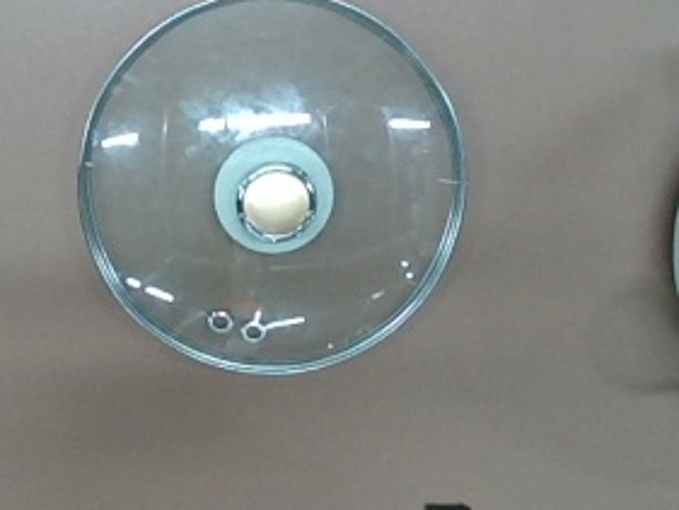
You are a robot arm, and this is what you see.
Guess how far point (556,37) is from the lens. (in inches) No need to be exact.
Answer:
approx. 23 inches
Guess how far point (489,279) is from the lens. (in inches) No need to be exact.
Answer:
approx. 24 inches
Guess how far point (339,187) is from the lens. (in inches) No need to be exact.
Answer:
approx. 23 inches
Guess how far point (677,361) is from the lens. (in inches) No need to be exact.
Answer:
approx. 25 inches
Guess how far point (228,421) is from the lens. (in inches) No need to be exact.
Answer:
approx. 24 inches
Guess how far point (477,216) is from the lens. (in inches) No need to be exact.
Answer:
approx. 24 inches
